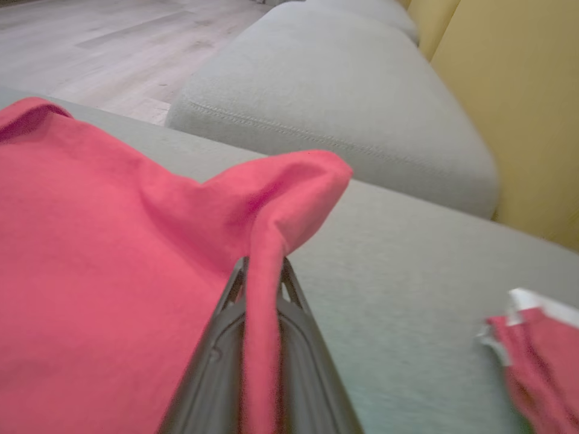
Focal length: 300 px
Identify whichever of pixel (x=458, y=289) and the red cloth at (x=566, y=355) lies farther from the camera. Answer in a sentence.
Answer:
Of pixel (x=458, y=289) and the red cloth at (x=566, y=355), the more remote from the camera is pixel (x=458, y=289).
Checking: how far is pixel (x=277, y=103) from the red cloth at (x=566, y=355)? Tell me briefly.
Answer:
Straight-line distance, pixel (x=277, y=103) to the red cloth at (x=566, y=355): 423 millimeters.
Now find how far pixel (x=101, y=35) is from pixel (x=354, y=81). Answer in a sentence.
Answer:
Measured in 3D, the distance from pixel (x=354, y=81) to pixel (x=101, y=35) is 1640 millimeters.
what is distance of pixel (x=569, y=82) to the camera
Answer in a sentence.
Answer:
From where the picture was taken, pixel (x=569, y=82) is about 475 millimeters away.
Please tell me the depth of pixel (x=474, y=381) as seen from the camera. Tell me briefly.
Answer:
The camera's distance to pixel (x=474, y=381) comes out to 163 millimeters.
